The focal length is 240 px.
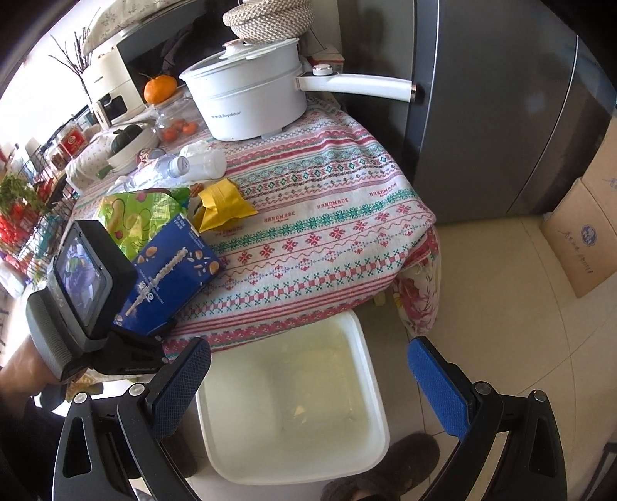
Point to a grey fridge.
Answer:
(482,96)

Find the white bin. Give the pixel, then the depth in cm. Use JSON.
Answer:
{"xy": [297, 409], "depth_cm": 43.3}

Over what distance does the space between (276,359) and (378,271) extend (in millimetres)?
331

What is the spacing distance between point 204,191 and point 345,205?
7.36 inches

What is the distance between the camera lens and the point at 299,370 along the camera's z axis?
472 millimetres

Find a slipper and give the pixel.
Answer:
(386,474)

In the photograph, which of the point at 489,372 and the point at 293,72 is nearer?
the point at 293,72

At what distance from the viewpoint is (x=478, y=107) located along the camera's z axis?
26.1cm

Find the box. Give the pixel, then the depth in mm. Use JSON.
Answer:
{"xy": [174, 270], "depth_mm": 240}

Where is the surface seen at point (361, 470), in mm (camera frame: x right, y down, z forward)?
(58, 223, 191)

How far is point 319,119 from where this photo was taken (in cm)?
39.4

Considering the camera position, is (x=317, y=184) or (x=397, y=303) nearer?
(x=317, y=184)

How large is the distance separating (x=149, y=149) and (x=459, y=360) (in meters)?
0.874

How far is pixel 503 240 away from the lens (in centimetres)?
57.1

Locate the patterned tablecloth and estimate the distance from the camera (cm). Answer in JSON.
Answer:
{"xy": [328, 216], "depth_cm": 28.7}

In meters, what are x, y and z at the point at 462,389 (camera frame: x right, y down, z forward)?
(0.055, 0.043, 0.065)

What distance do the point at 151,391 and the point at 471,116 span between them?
518 millimetres

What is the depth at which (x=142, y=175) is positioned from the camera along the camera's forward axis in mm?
285

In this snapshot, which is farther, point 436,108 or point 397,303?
point 397,303

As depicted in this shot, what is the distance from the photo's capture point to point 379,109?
478mm

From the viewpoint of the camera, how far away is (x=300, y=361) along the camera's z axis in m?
0.480

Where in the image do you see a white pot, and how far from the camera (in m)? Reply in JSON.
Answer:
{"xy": [247, 96], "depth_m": 0.305}

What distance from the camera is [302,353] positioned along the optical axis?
0.485 meters
